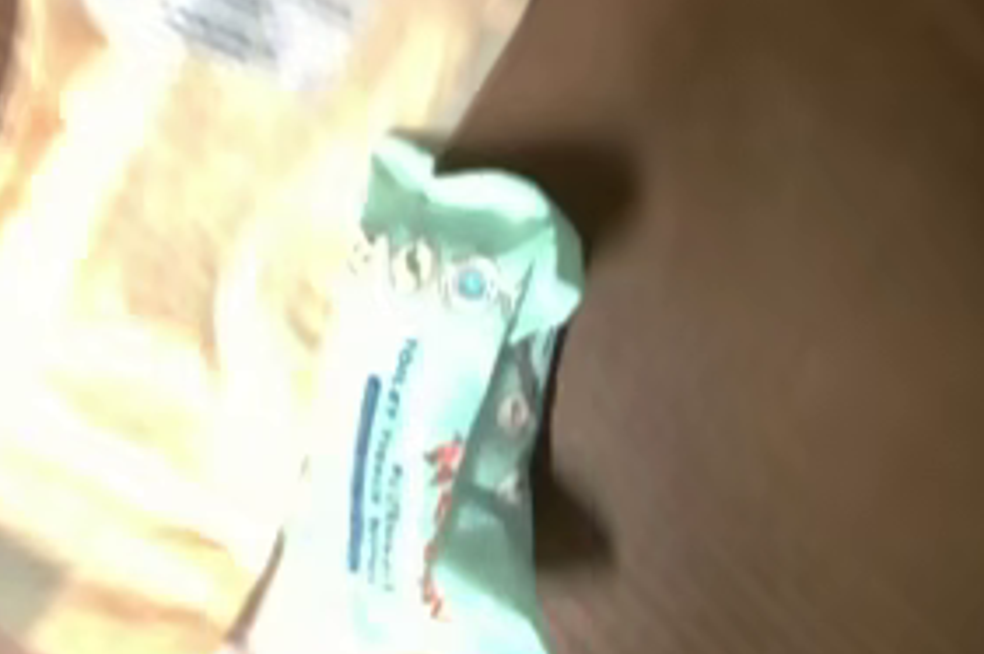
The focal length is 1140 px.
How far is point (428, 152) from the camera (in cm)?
30.2
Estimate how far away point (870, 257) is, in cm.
28.6
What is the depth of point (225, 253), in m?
0.295
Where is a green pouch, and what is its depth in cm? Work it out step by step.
Pixel: (411, 533)
Edge pixels: (417, 650), (450, 176)
Apparent size = √((450 - 417)² + (650 - 176)²) = 475 px
True size ≈ 11.4 cm
Depth = focal length · true size / apparent size = 1140 · 11.4 / 475 = 27.4 cm
